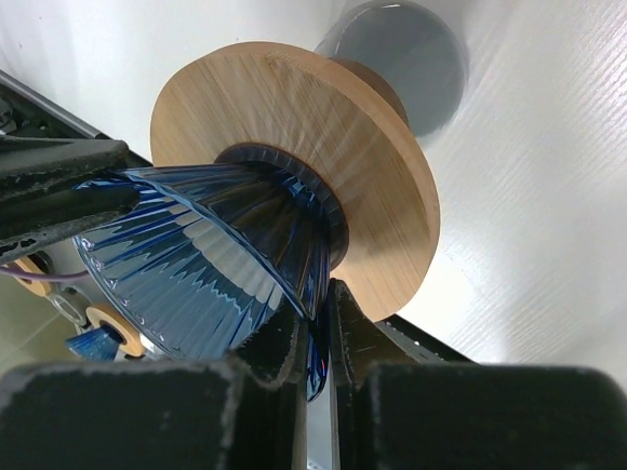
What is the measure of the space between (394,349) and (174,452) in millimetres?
60

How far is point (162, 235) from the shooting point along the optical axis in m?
0.164

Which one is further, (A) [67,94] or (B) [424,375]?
(A) [67,94]

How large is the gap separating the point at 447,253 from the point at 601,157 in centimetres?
12.3

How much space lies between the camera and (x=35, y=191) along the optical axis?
0.311 ft

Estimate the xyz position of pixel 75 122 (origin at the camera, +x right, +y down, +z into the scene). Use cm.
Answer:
(-25.2, -11.9, 45.0)

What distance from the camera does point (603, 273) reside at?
264 mm

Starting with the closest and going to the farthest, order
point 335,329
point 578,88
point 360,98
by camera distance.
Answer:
point 335,329 < point 360,98 < point 578,88

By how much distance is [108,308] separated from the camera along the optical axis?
27.69 inches

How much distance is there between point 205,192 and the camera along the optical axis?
11.5cm

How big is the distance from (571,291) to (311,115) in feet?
0.812

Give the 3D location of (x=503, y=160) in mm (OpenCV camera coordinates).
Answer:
(115, -45, 251)

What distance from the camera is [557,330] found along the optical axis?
0.310 m

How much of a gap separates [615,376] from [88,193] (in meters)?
0.370

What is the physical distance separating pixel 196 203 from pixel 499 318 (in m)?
0.297

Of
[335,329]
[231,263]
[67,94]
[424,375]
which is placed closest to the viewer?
[424,375]

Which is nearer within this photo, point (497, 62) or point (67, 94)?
point (497, 62)

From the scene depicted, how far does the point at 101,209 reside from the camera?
11.6 cm

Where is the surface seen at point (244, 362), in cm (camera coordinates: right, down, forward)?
(-1.2, 2.3, 7.6)

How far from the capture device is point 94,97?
409 millimetres

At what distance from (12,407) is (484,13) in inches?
9.56

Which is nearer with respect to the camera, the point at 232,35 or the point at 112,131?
the point at 232,35

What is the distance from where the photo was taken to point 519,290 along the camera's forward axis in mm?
305
